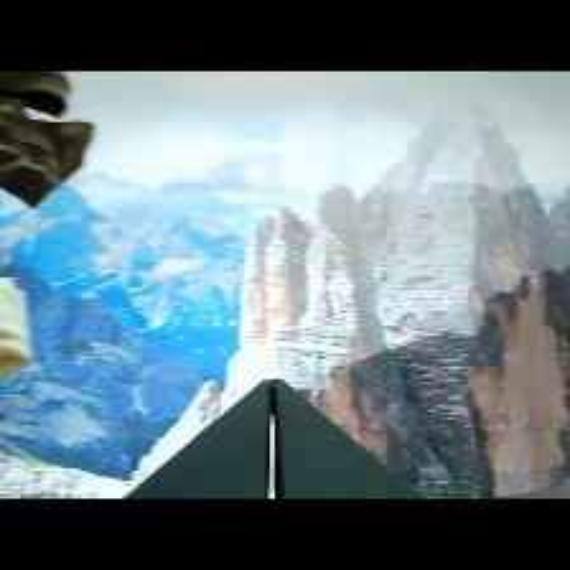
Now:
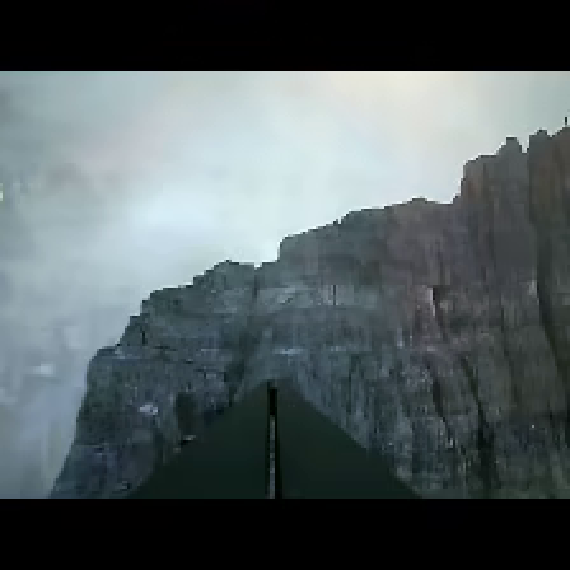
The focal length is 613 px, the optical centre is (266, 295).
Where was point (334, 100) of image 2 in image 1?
[346, 246]
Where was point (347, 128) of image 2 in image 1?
[359, 272]
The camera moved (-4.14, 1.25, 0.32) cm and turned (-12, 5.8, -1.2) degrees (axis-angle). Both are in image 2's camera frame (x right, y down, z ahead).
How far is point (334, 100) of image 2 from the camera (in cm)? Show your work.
Same point in image 1: (346, 246)
Lens distortion: small
Without the rotation = (346, 246) rotated by (12, -5.8, 1.2) degrees = (288, 115)
Shift in x = 288 − 334 = -46 px
Pixels from centre = 288 − 266 = 22 px
Depth = (focal length × move right − pixels from centre × move ahead) ÷ shift = (613 × (-4.14) − 22 × 0.32) ÷ (-46) = (-2537.82 − 7.04) ÷ (-46) = -2544.86 ÷ (-46) = 55.3 cm
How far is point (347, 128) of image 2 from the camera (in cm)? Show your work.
Same point in image 1: (359, 272)
Lens distortion: small
Without the rotation = (359, 272) rotated by (12, -5.8, 1.2) degrees = (300, 143)
Shift in x = 300 − 347 = -47 px
Pixels from centre = 300 − 266 = 34 px
Depth = (focal length × move right − pixels from centre × move ahead) ÷ shift = (613 × (-4.14) − 34 × 0.32) ÷ (-47) = (-2537.82 − 10.88) ÷ (-47) = -2548.7 ÷ (-47) = 54.2 cm
